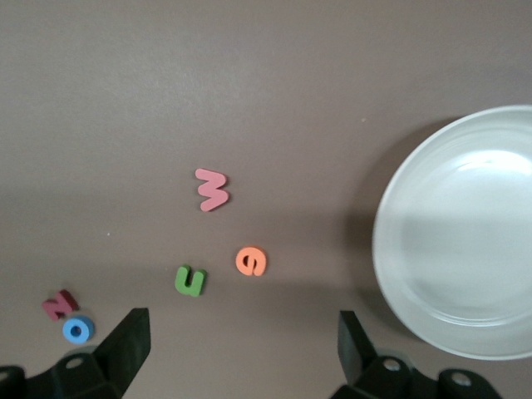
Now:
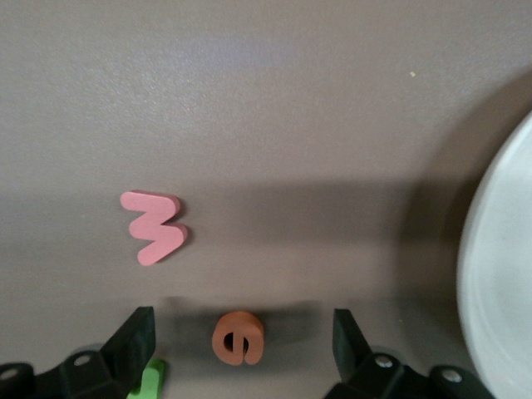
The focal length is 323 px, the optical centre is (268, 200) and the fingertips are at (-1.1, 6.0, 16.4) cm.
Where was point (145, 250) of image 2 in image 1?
[205, 202]
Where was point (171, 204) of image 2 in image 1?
[223, 178]
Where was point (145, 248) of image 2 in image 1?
[204, 201]
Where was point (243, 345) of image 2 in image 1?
[253, 263]
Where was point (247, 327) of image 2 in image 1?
[258, 253]
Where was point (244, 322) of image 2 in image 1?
[256, 250]
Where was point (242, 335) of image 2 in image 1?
[254, 257]
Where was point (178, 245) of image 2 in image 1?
[223, 202]
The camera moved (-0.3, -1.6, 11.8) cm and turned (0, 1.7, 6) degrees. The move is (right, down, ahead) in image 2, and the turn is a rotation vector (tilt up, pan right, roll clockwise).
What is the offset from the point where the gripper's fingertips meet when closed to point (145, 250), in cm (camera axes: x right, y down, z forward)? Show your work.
Match in image 1: (205, 202)
Lens distortion: small
With the camera's turn undone = (205, 202) rotated by (0, -1.7, -6) degrees = (196, 209)
Parallax in x = 196 − 145 = 51 px
Pixels from centre = 196 − 268 = -72 px
Depth = (focal length × move right − pixels from centre × move ahead) / parallax = (323 × (-0.3) − (-72) × 11.8) / 51 = (-96.9 − (-849.6)) / 51 = 752.7 / 51 = 14.8 cm
Right of the camera = (x − centre x) × depth / focal length = (145 − 268) × 14.8 / 323 = -5.6 cm
Down from the camera = (y − centre y) × depth / focal length = (250 − 200) × 14.8 / 323 = 2.3 cm
From the fingertips = (right, down, depth) − fingertips = (-5.6, 2.3, 14.8) − (-1.1, 6.0, 16.4) = (-4.5, -3.7, -1.6) cm
If I closed now, would that point be between the fingertips? no
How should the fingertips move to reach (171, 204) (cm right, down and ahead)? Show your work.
Match in image 1: (223, 178)
Lens distortion: small
With the camera's turn undone = (223, 178) rotated by (0, -1.7, -6) degrees = (211, 183)
Parallax in x = 211 − 171 = 40 px
Pixels from centre = 211 − 268 = -57 px
Depth = (focal length × move right − pixels from centre × move ahead) / parallax = (323 × (-0.3) − (-57) × 11.8) / 40 = (-96.9 − (-672.6)) / 40 = 575.7 / 40 = 14.4 cm
Right of the camera = (x − centre x) × depth / focal length = (171 − 268) × 14.4 / 323 = -4.3 cm
Down from the camera = (y − centre y) × depth / focal length = (204 − 200) × 14.4 / 323 = 0.2 cm
From the fingertips = (right, down, depth) − fingertips = (-4.3, 0.2, 14.4) − (-1.1, 6.0, 16.4) = (-3.2, -5.8, -2.0) cm
If I closed now, would that point be between the fingertips? no
